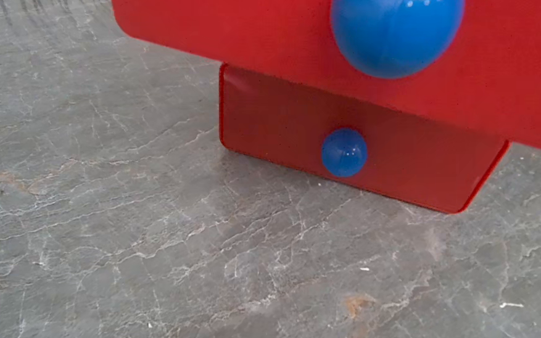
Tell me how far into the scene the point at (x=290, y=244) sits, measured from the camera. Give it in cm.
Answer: approximately 27.7 cm
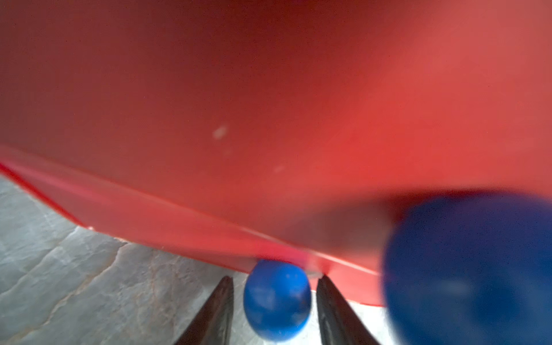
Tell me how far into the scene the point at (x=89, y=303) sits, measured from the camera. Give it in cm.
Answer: approximately 8.8 cm
